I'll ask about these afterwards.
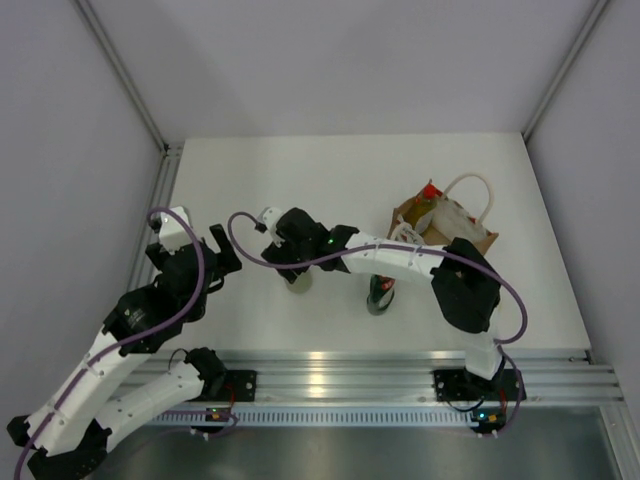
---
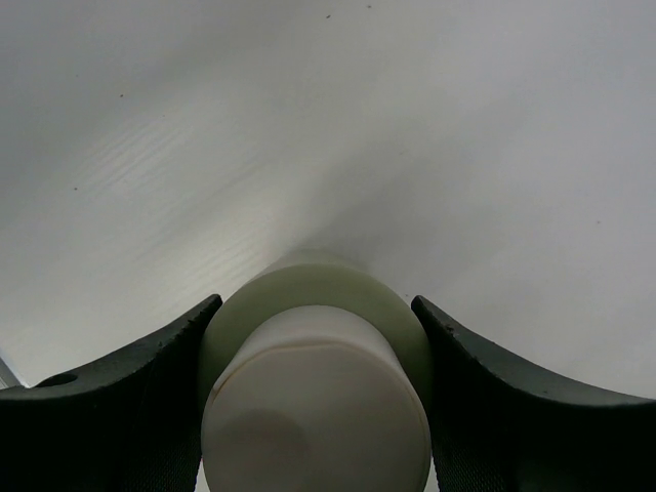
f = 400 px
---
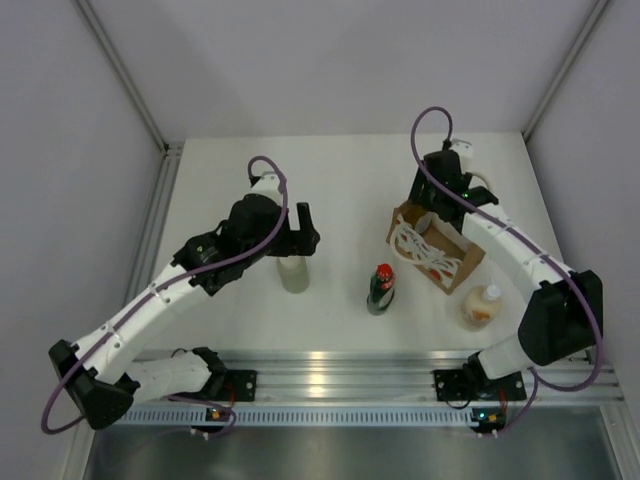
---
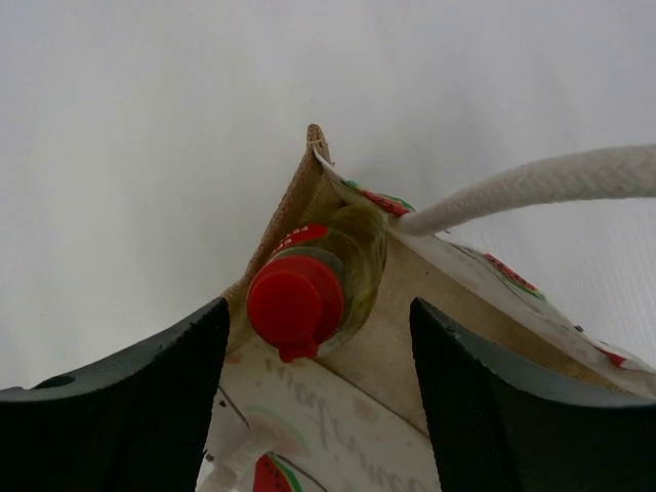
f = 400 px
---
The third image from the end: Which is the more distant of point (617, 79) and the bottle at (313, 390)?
point (617, 79)
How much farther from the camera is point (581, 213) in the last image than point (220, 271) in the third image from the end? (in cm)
5.0
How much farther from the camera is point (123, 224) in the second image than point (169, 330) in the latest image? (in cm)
13.4
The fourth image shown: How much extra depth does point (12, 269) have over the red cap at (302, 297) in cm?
24.0
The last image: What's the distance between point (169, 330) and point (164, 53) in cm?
30.9
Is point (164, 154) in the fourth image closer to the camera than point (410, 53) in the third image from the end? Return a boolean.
false
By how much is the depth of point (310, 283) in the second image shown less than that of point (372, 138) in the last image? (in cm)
20.1
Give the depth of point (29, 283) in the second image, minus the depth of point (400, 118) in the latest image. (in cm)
-6.9
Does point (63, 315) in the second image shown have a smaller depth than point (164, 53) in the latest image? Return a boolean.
true
